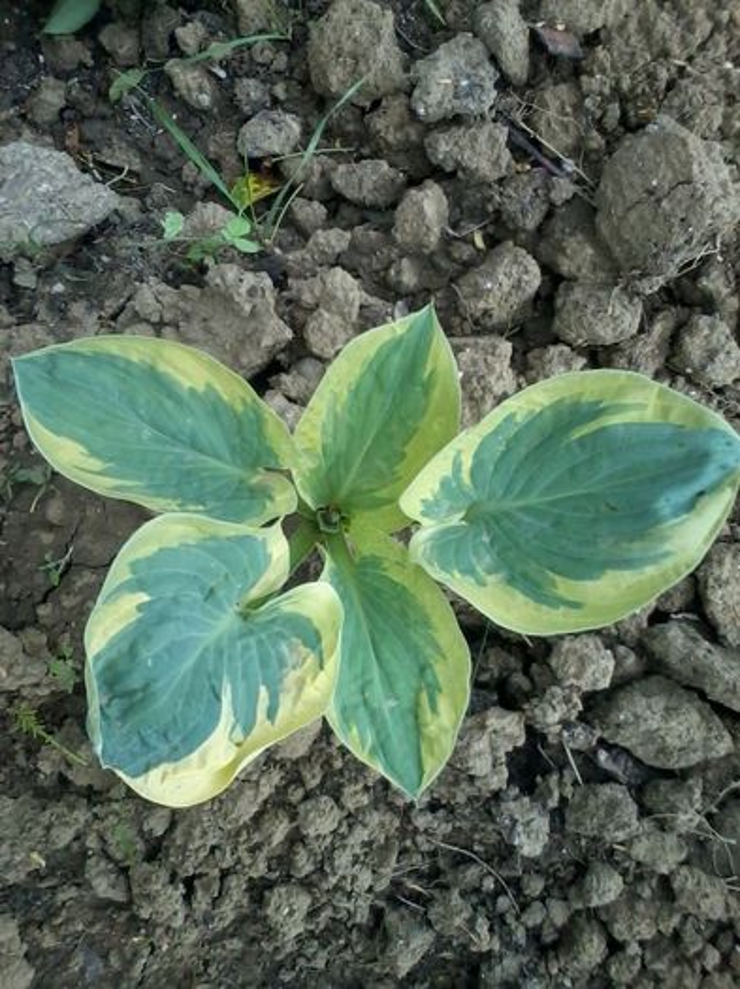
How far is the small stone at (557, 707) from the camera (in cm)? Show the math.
Opposite edges: (530, 725), (577, 689)
Physical size ≈ 2.5 cm
Apparent size = √((577 − 530)² + (725 − 689)²) = 59 px
Focal length ≈ 870 px
Distance = focal length × physical size ÷ apparent size = 870 × 2.5 ÷ 59 = 36.9 cm
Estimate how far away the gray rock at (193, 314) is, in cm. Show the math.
Opposite edges: (137, 284), (290, 341)
Physical size ≈ 6.7 cm
Apparent size = √((290 − 137)² + (341 − 284)²) = 163 px
Distance = focal length × physical size ÷ apparent size = 870 × 6.7 ÷ 163 = 35.8 cm
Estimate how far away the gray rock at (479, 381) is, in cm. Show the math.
Opposite edges: (455, 337), (469, 427)
Physical size ≈ 3.7 cm
Apparent size = √((469 − 455)² + (427 − 337)²) = 91 px
Distance = focal length × physical size ÷ apparent size = 870 × 3.7 ÷ 91 = 35.4 cm
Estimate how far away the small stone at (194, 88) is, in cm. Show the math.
Opposite edges: (166, 62), (215, 105)
Physical size ≈ 2.9 cm
Apparent size = √((215 − 166)² + (105 − 62)²) = 65 px
Distance = focal length × physical size ÷ apparent size = 870 × 2.9 ÷ 65 = 38.8 cm
